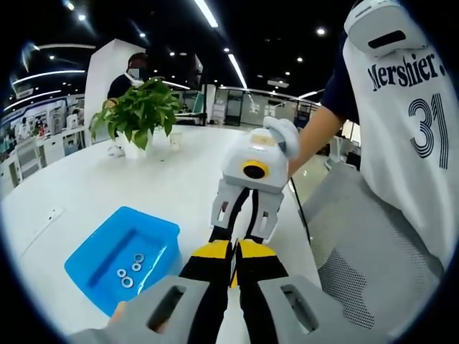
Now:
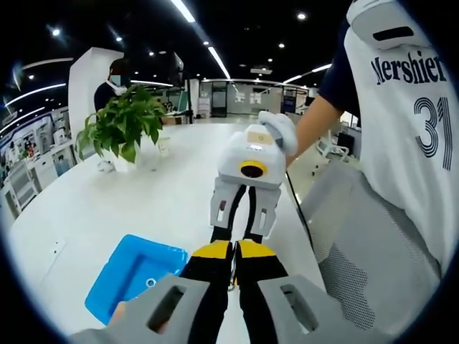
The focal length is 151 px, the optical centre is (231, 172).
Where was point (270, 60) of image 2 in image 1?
[287, 73]
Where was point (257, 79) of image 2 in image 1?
[273, 92]
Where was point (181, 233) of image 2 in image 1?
[179, 217]
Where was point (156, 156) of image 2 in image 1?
[166, 149]
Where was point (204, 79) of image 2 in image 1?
[221, 86]
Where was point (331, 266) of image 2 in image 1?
[330, 270]
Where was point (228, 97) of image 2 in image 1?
[243, 106]
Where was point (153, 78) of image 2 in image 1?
[171, 79]
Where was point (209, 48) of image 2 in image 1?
[229, 55]
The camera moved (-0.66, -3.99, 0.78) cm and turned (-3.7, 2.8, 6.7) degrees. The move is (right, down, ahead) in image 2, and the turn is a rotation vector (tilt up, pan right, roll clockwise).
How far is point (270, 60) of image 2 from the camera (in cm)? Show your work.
In image 1: (287, 73)
Lens distortion: too large to triangulate
Estimated depth ≈ 366.8 cm
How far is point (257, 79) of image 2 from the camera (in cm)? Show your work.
In image 1: (273, 92)
Lens distortion: too large to triangulate
Estimated depth ≈ 495.8 cm
